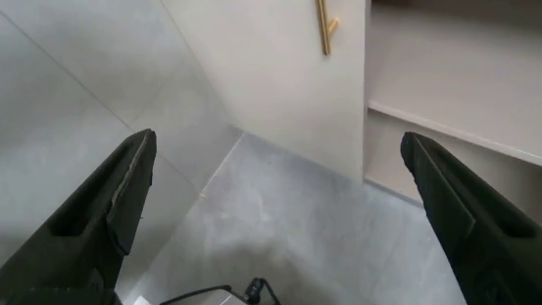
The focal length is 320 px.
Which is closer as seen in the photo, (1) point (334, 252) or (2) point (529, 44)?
(2) point (529, 44)

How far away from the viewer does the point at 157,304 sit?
89.8 cm

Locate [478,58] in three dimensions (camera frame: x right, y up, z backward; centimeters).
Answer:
(33.1, 15.1, -52.7)

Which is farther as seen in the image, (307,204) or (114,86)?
(307,204)

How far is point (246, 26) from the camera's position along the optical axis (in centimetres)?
51.7

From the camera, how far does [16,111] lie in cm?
50.7

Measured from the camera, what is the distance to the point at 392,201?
86.5cm

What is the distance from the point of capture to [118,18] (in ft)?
1.909

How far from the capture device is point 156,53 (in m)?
0.678

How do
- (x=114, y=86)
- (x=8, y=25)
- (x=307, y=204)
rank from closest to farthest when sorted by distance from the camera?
1. (x=8, y=25)
2. (x=114, y=86)
3. (x=307, y=204)

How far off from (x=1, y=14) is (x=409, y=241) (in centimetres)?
91.5

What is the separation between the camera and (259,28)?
1.645 ft

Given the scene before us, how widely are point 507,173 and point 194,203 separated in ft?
2.643

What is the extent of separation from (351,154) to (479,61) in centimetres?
27.4

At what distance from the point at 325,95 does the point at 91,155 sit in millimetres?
480

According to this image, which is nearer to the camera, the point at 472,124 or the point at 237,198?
the point at 472,124

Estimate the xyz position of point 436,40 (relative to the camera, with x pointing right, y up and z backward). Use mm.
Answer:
(282, 191, -559)

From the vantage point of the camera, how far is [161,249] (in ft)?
3.138

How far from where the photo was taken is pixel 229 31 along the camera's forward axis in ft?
1.823

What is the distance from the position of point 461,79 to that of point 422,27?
0.406 feet

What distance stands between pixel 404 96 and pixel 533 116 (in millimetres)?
171

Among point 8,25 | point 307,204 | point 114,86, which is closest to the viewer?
point 8,25

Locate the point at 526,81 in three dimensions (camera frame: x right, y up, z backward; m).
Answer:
(0.378, 0.105, -0.492)
